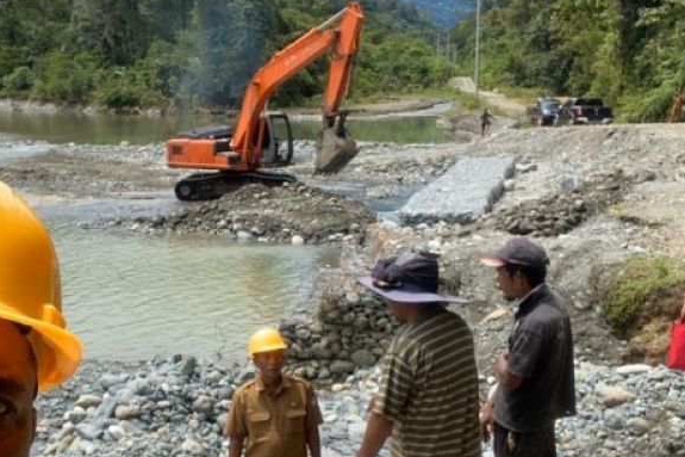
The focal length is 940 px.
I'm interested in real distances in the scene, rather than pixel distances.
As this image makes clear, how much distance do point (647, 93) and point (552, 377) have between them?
25279 mm

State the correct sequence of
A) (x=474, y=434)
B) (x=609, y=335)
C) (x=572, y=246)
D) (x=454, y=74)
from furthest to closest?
(x=454, y=74) → (x=572, y=246) → (x=609, y=335) → (x=474, y=434)

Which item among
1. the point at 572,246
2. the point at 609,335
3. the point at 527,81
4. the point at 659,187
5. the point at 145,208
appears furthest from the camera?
the point at 527,81

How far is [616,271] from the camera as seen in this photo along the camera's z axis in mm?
9725

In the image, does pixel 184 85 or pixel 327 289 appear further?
pixel 184 85

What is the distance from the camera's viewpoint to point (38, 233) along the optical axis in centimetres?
131

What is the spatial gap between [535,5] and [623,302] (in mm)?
43608

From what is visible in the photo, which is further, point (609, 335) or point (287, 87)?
point (287, 87)

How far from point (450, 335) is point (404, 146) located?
26.4 meters

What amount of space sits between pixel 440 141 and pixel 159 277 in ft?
76.6

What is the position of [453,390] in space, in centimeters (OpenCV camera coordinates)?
(45, 67, 392)

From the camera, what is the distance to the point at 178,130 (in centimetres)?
4350

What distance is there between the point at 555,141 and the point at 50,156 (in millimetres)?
15438

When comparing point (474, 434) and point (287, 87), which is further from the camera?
point (287, 87)

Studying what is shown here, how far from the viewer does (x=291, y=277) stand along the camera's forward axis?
44.7 ft

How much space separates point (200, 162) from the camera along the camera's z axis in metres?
18.8

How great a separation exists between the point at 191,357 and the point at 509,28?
59152mm

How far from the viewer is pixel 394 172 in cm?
2488

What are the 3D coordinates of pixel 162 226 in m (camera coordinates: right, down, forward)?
(-3.36, -0.05, 17.29)

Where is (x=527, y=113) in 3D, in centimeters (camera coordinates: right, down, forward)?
(778, -486, 4207)

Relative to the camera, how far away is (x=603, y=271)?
9887 mm

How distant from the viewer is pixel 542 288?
4.43 m

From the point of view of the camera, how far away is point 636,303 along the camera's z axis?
8.96 metres
